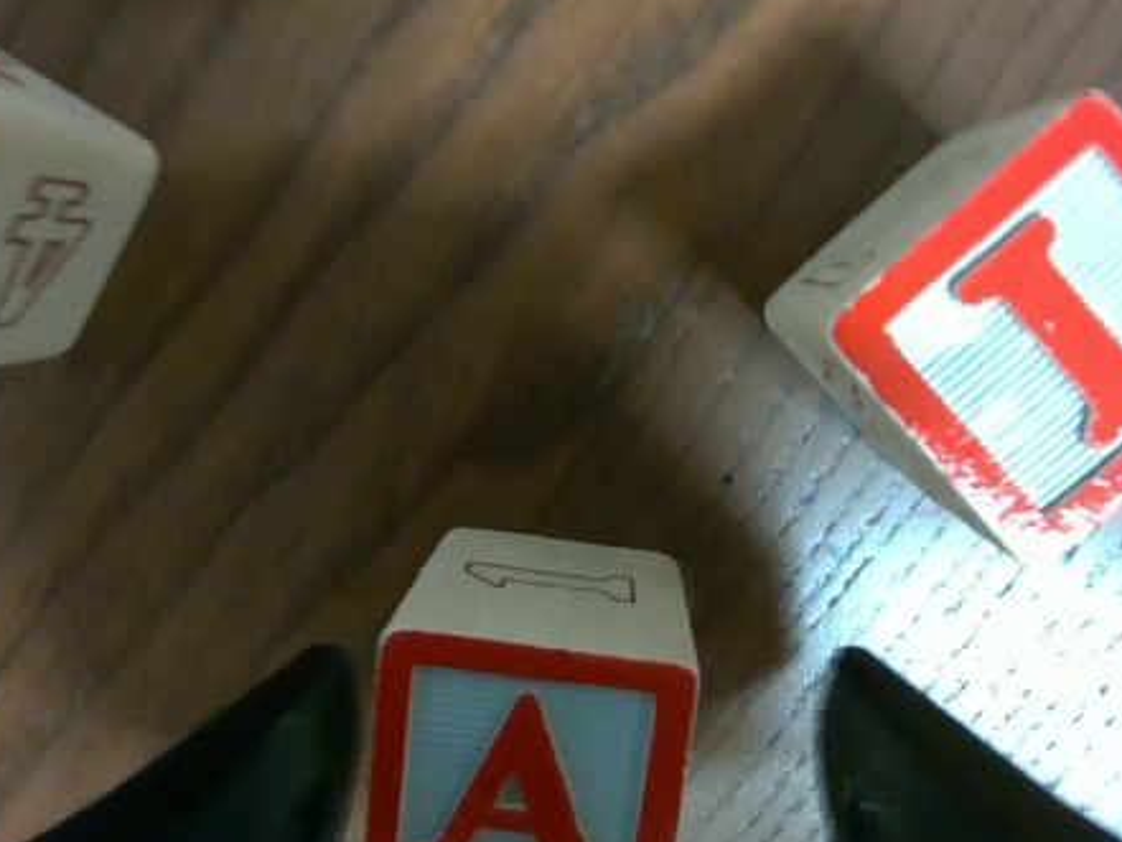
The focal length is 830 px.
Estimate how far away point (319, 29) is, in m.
0.10
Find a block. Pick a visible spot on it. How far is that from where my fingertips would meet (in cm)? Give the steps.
Where the fingertips would meet: pixel (572, 688), depth ≈ 9.5 cm
Block: pixel (538, 670), depth ≈ 7.4 cm
Forward = object depth − fingertip depth = 7.4 − 9.5 = -2.1 cm
Right of the fingertips ≈ -0.3 cm
Down from the fingertips ≈ -0.9 cm
Total distance = √(forward² + right² + down²) = √((-2.1)² + (-0.3)² + (-0.9)²) = 2.3 cm
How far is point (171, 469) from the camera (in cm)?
10.5
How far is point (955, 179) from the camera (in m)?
0.07
